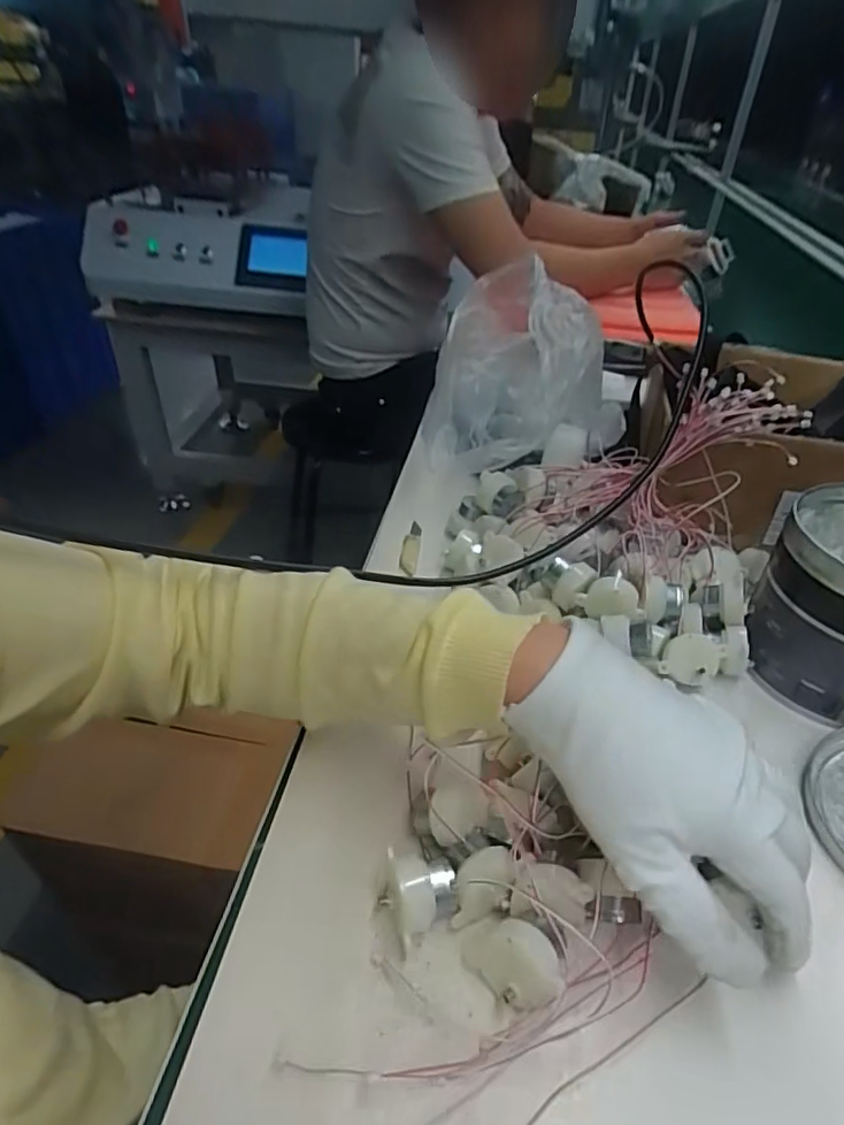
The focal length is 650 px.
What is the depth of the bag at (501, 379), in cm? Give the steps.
Endpoints: (508, 265), (508, 465)
True span ≈ 16.8 cm
Apparent span = 465 - 265 = 200 px
Distance = focal length · true span / apparent span = 650 · 16.8 / 200 = 54.6 cm
